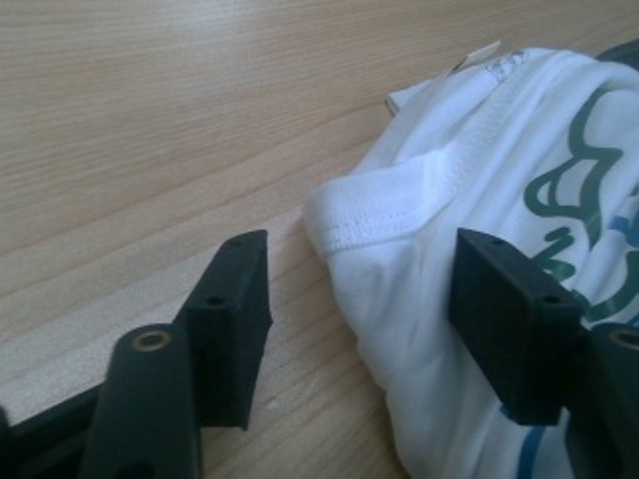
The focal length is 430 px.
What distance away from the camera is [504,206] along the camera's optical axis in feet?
0.326

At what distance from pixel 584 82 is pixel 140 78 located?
5.11 inches

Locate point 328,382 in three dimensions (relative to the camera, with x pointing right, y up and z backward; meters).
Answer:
(0.002, -0.039, -0.117)

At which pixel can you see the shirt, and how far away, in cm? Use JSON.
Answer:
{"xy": [450, 248], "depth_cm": 9.6}

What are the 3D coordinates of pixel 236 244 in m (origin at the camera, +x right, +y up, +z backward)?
(-0.018, -0.001, -0.093)

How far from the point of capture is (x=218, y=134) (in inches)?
5.55

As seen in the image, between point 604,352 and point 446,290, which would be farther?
point 446,290

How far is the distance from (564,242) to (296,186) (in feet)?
0.261

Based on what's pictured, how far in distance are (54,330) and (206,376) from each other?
53 millimetres

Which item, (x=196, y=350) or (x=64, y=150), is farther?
(x=64, y=150)

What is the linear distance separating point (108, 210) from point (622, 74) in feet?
0.454

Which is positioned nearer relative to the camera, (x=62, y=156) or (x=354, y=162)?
(x=62, y=156)

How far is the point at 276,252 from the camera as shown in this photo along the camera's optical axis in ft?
0.423

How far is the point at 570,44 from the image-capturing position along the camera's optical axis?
242mm

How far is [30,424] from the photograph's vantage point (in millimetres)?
60

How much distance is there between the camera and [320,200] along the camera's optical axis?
9.6cm

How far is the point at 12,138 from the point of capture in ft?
0.391

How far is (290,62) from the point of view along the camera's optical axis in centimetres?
16.6
